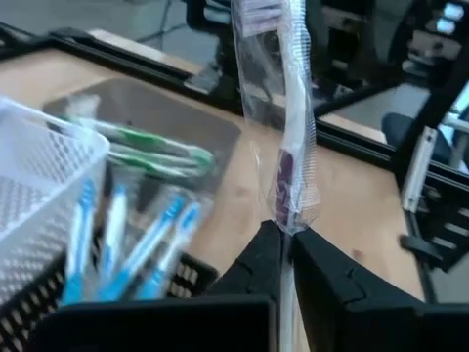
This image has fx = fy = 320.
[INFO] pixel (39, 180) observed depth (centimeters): 36.5
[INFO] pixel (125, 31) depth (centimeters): 330.2
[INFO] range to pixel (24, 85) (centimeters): 52.2
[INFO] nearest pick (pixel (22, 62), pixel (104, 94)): pixel (104, 94)
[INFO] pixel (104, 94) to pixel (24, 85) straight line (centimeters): 19.0
